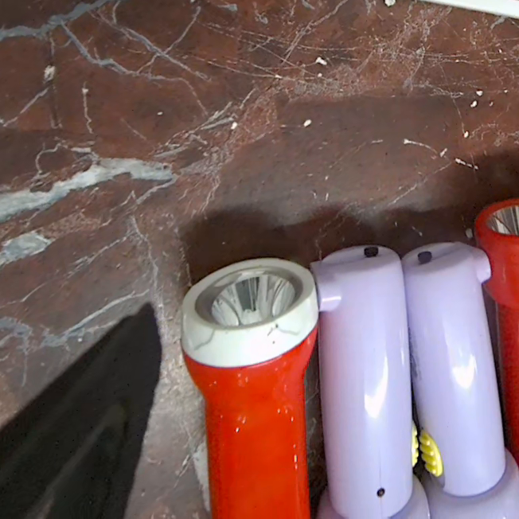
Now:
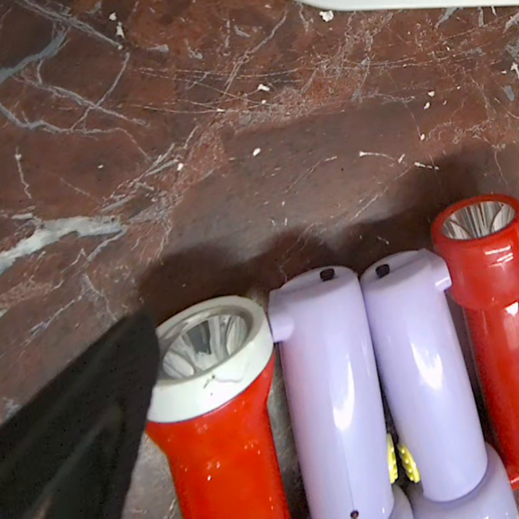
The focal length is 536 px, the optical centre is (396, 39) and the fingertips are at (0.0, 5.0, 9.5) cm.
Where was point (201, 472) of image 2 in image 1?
[232, 424]
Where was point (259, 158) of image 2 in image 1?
[309, 129]
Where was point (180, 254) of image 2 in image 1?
[223, 212]
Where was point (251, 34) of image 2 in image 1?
[315, 7]
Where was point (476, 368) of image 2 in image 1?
[503, 369]
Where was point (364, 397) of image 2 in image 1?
[396, 379]
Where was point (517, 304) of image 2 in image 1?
out of view
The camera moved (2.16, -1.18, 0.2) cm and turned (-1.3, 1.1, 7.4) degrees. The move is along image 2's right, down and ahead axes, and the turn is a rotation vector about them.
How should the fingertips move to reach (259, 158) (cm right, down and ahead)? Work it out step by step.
Same point in image 1: (309, 129)
Lens distortion: small
Corrected for the turn = (309, 129) rotated by (1.3, -1.1, -7.4) degrees = (310, 128)
Shift in x = 310 - 259 = 51 px
Pixels from centre = 310 - 396 = -86 px
Depth = (focal length * move right - pixels from centre * move ahead) / shift = (536 * 2.16 - (-86) * 0.2) / 51 = (1157.76 - (-17.2)) / 51 = 1174.96 / 51 = 23.0 cm
Right of the camera: about -5.9 cm
Down from the camera: about 4.8 cm
Offset = (right, down, depth) - fingertips = (-5.9, 4.8, 23.0) - (0.0, 5.0, 9.5) = (-5.9, -0.2, 13.5) cm
Would the fingertips close on that exact spot? no
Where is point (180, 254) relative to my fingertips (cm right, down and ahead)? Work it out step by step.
Same point in image 1: (223, 212)
Lens distortion: small
Corrected for the turn = (223, 212) rotated by (1.3, -1.1, -7.4) degrees = (236, 221)
Shift in x = 236 - 180 = 56 px
Pixels from centre = 236 - 396 = -160 px
Depth = (focal length * move right - pixels from centre * move ahead) / shift = (536 * 2.16 - (-160) * 0.2) / 56 = (1157.76 - (-32)) / 56 = 1189.76 / 56 = 21.2 cm
Right of the camera: about -8.6 cm
Down from the camera: about 8.0 cm
Offset = (right, down, depth) - fingertips = (-8.6, 8.0, 21.2) - (0.0, 5.0, 9.5) = (-8.6, 3.0, 11.7) cm
Would the fingertips close on that exact spot? no
